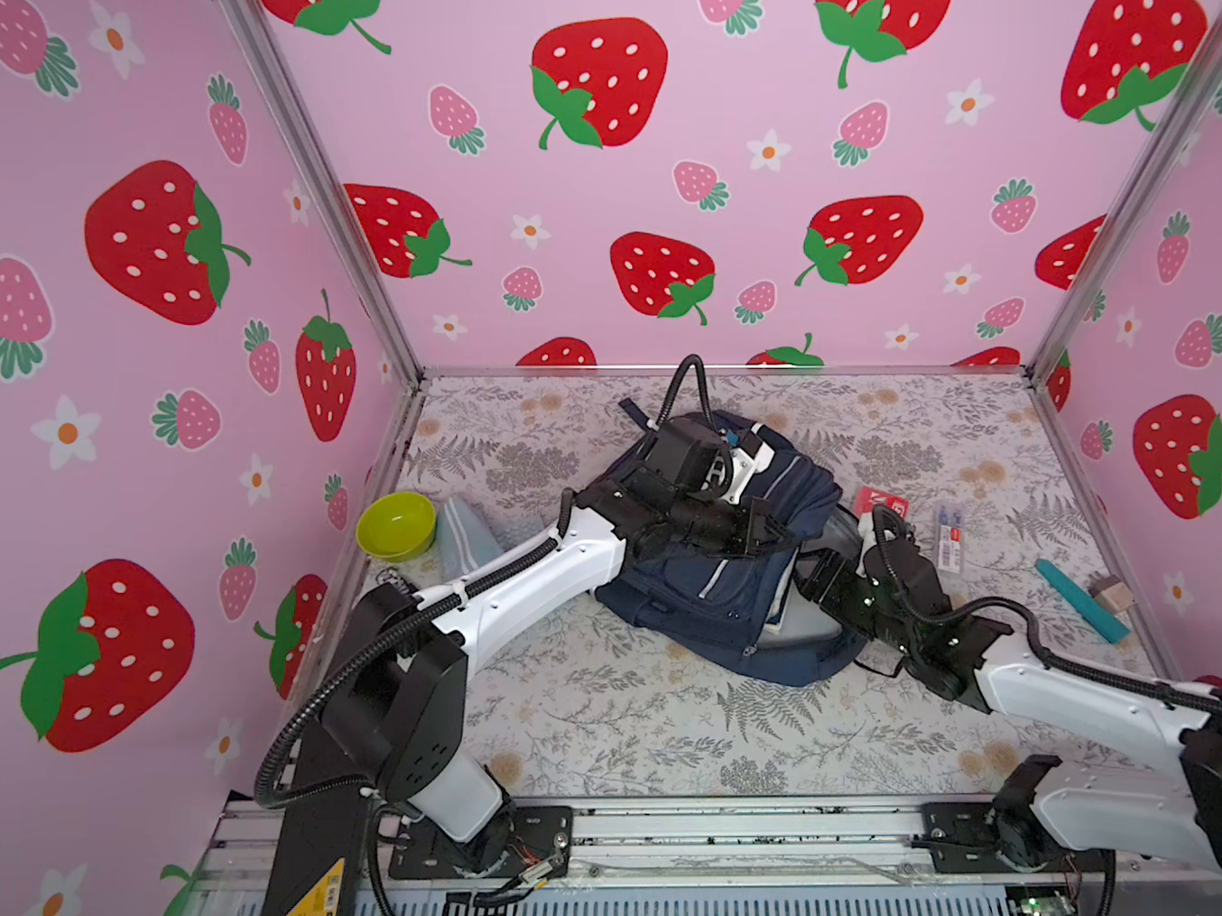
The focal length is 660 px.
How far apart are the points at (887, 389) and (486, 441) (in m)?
0.730
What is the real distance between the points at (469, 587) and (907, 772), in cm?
61.5
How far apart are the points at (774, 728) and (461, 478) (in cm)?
62.6
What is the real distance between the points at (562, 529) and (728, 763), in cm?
44.2
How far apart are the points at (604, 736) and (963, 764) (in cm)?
44.7
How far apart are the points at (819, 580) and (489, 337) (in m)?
0.782
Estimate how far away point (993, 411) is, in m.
1.191
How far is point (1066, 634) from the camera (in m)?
0.916
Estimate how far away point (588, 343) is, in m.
1.239
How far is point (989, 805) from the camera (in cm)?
70.3
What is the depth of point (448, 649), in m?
0.450
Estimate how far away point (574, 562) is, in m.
0.553
